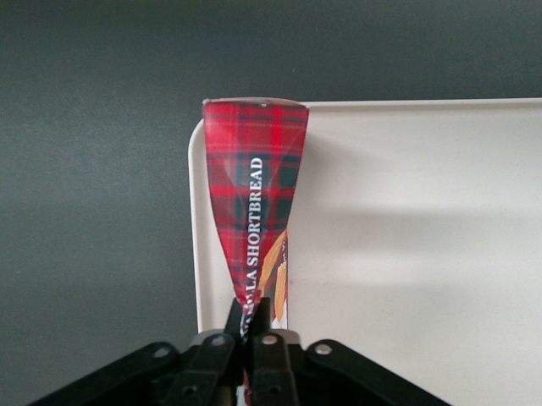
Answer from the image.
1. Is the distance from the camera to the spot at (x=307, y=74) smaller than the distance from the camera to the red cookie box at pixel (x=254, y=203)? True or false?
false
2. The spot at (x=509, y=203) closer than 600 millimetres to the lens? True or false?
true
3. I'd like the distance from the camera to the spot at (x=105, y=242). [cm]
23.8 centimetres
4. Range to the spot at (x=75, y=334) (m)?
0.244 metres
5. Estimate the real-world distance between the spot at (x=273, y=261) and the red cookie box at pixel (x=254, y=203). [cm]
2.6 centimetres
